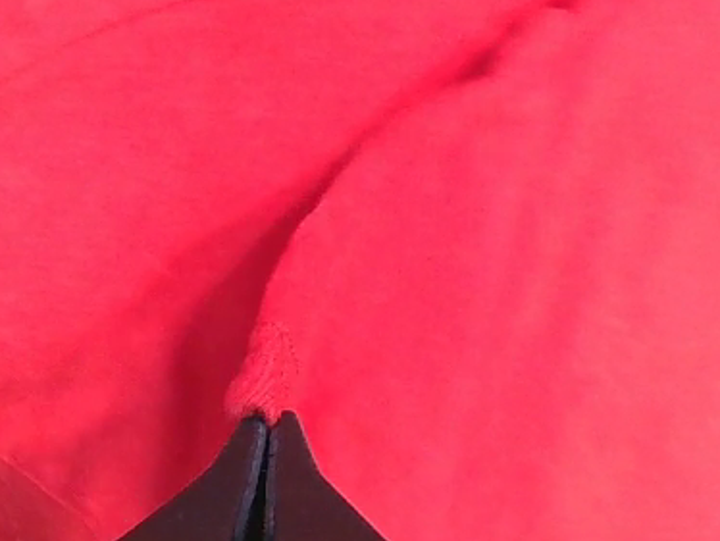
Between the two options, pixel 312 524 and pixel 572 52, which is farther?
pixel 572 52

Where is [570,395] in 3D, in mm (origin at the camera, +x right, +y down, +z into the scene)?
(56, 34, 205)

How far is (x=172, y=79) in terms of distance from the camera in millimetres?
160

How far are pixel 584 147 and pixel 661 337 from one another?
0.198 feet

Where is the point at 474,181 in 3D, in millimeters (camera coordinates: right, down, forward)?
(27, -21, 182)

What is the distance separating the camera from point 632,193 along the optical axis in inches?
7.99

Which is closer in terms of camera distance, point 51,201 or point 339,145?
point 51,201

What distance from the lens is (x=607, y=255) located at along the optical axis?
202 millimetres

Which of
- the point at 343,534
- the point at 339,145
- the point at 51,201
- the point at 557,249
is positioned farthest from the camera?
the point at 557,249

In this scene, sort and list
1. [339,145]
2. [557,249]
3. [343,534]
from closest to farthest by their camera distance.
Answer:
1. [343,534]
2. [339,145]
3. [557,249]

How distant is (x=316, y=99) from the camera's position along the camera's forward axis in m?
0.171

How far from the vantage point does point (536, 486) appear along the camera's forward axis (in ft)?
0.676

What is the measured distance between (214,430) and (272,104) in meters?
0.075

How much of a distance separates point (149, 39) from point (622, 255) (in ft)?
0.426

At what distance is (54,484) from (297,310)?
68 millimetres

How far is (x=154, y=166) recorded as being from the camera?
0.526ft

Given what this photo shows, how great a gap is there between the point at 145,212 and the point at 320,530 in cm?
9.6

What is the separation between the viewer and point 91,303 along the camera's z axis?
0.158 meters

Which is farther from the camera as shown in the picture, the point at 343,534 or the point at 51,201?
the point at 51,201

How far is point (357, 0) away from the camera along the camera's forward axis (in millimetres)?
171

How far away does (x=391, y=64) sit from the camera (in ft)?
0.576

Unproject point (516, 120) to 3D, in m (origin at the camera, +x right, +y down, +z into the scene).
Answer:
(0.037, -0.035, 0.184)
